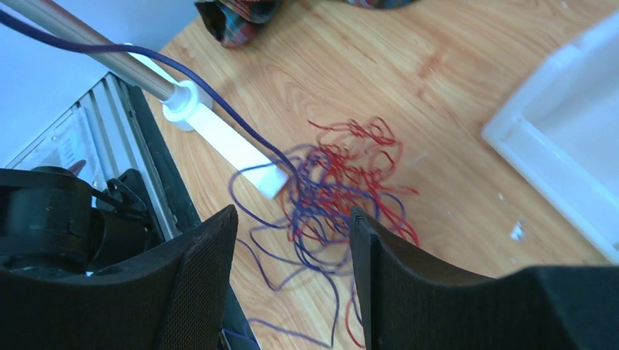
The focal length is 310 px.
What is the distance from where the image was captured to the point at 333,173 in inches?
11.83

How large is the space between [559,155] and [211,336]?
224 millimetres

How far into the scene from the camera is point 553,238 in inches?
8.72

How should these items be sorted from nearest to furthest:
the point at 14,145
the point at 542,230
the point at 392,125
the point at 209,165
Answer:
the point at 542,230
the point at 392,125
the point at 209,165
the point at 14,145

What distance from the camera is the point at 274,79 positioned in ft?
1.213

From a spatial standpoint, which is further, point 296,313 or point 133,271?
point 296,313

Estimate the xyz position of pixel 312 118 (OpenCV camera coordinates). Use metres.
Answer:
(0.006, -0.058, 0.332)

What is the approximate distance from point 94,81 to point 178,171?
265 mm

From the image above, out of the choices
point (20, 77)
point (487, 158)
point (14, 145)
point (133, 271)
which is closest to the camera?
point (133, 271)

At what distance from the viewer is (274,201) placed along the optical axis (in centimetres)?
31.7

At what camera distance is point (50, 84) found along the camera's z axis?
0.477m

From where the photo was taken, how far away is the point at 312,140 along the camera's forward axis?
32.3 centimetres

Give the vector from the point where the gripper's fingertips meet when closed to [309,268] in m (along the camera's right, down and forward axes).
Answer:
(0.009, 0.066, 0.132)

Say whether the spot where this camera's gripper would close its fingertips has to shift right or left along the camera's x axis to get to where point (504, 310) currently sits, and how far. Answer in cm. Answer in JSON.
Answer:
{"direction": "right", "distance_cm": 3.1}

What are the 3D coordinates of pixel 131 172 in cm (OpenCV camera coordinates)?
(-22.4, -0.1, 39.9)

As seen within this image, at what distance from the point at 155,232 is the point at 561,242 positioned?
0.376m

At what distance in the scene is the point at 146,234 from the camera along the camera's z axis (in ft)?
1.128

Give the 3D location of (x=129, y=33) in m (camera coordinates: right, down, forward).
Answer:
(-0.273, -0.216, 0.480)

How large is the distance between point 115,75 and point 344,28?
15.77 inches

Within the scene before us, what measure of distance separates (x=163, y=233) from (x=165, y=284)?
1.044 ft

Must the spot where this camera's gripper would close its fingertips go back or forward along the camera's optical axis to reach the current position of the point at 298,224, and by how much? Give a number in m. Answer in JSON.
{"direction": "forward", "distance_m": 0.150}

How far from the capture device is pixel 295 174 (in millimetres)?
316

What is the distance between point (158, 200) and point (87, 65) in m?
0.280

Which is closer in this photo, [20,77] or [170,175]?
[170,175]

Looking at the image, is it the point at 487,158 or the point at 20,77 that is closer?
the point at 487,158

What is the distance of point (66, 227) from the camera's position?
248 millimetres

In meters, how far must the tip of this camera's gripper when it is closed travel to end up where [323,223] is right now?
0.145
